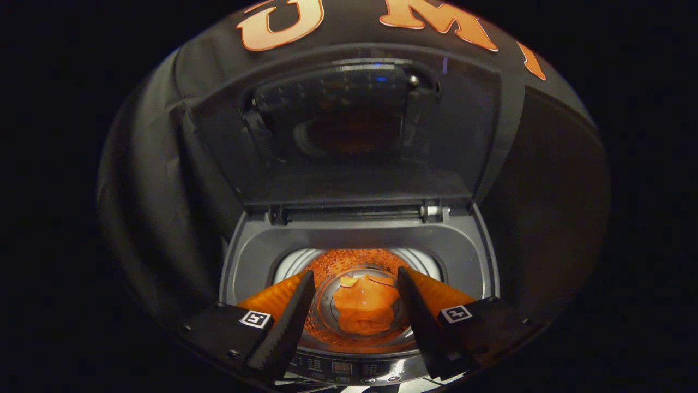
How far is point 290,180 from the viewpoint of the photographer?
0.22 metres

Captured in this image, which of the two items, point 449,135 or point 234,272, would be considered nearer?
point 449,135

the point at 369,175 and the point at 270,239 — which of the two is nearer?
the point at 369,175

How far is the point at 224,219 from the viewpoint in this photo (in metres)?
0.61

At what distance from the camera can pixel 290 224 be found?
0.835ft

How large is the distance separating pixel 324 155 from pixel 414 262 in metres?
0.21

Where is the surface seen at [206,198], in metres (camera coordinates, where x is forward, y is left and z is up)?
(0.521, 0.599, 0.003)

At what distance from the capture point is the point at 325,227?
24.7 centimetres

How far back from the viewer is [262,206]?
25.8 cm

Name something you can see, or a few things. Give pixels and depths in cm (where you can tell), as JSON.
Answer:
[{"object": "orange garment", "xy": [364, 311]}, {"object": "control panel", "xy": [349, 368]}, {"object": "drum", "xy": [333, 268]}, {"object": "top-loading washing machine", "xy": [468, 251], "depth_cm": 18.2}, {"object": "dark see-through lid", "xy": [349, 131]}]

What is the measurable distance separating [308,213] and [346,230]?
0.215ft

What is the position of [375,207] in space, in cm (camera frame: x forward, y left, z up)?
(24.9, -3.0, -1.4)

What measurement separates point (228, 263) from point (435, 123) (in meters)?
0.37

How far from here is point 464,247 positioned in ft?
0.62

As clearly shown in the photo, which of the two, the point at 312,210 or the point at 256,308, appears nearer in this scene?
the point at 256,308

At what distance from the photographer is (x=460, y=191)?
8.77 inches

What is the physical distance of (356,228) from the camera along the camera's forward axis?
0.785 feet

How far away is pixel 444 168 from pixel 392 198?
0.279ft
